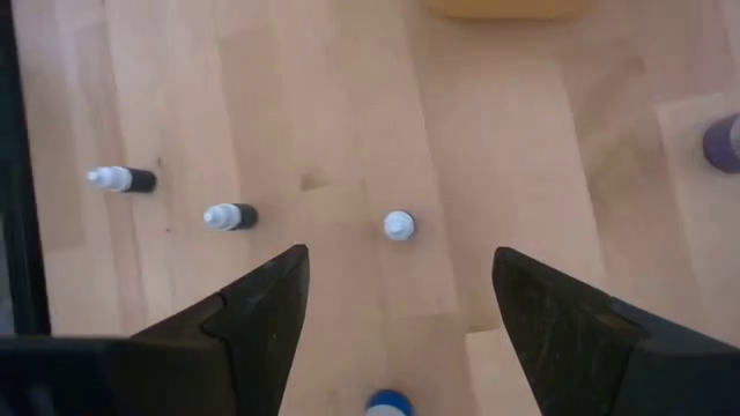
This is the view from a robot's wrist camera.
<question>If the image were rotated 180 degrees, which side of the small white-capped bottle at pixel 399,225 would the tiny white-capped bottle at pixel 227,217 be on, right or left?</question>
<answer>Right</answer>
<question>Setting something down next to the tiny white-capped bottle at pixel 227,217 but not between the small white-capped bottle at pixel 399,225 and the tiny white-capped bottle at pixel 227,217, which side of the tiny white-capped bottle at pixel 227,217 should it go, left or right?</question>
<answer>Left</answer>
